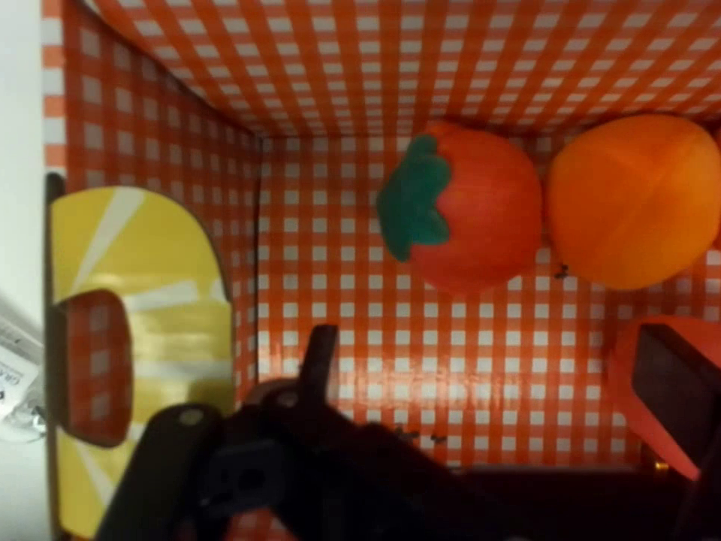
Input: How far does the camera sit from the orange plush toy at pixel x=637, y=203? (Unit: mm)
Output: 179 mm
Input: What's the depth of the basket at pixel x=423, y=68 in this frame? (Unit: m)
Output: 0.160 m
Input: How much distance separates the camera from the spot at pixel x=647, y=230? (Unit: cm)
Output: 18.1 cm
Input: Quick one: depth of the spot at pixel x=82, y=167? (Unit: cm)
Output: 13.2 cm
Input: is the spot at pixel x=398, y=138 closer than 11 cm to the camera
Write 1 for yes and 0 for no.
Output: 0
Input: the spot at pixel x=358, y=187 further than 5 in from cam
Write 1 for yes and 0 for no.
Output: 1
